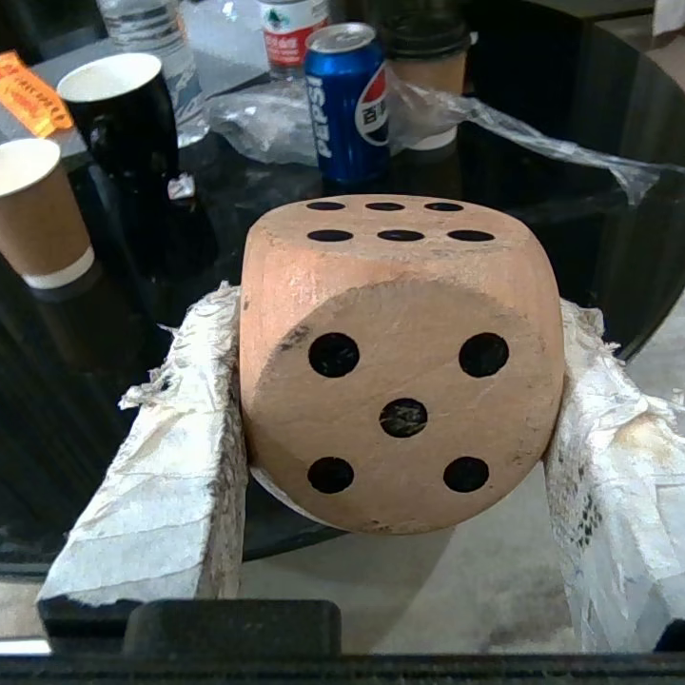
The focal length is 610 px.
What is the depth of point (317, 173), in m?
0.576
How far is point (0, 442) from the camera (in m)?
0.398
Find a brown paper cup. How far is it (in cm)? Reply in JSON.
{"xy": [8, 182], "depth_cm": 44.3}
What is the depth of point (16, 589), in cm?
80.4
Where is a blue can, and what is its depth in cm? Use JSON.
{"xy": [346, 68], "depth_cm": 48.5}
